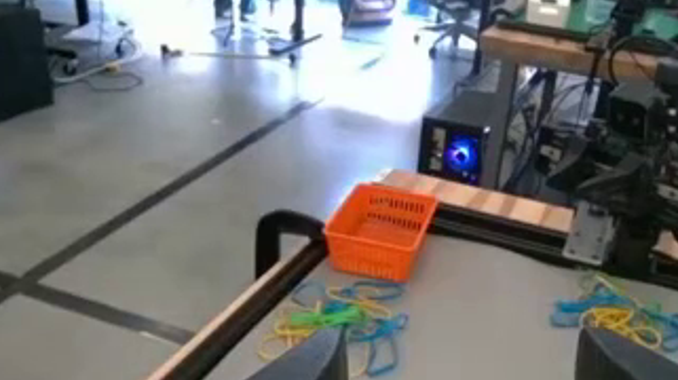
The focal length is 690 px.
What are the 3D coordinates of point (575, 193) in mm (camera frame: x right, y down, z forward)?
(244, 3, 686)

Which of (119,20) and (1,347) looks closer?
(1,347)

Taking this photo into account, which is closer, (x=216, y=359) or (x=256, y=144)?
(x=216, y=359)

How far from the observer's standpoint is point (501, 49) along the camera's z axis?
5.758 ft

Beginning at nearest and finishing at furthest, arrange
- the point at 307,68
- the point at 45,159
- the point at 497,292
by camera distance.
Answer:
the point at 497,292, the point at 45,159, the point at 307,68

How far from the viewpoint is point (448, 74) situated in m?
4.391

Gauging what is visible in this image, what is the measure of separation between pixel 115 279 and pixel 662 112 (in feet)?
6.242

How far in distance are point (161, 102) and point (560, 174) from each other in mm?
3208

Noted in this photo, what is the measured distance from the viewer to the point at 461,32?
4400 mm

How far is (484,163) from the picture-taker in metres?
2.370

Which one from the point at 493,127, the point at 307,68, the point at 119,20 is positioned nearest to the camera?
the point at 493,127

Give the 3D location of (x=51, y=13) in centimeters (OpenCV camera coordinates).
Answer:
(-178.8, -109.6, 454.7)

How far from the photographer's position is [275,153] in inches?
124.73

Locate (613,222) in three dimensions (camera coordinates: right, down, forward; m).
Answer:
(0.346, 0.041, 0.831)

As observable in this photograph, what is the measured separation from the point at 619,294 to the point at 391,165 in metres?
2.319

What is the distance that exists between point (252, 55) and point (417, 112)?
1.323 m

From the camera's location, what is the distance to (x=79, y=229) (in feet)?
8.154

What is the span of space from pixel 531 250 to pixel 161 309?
4.760 ft

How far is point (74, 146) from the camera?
3129 millimetres

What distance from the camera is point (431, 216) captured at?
940mm

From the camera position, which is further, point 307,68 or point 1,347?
point 307,68

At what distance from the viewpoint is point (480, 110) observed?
8.314ft

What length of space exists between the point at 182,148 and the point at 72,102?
81.3 centimetres
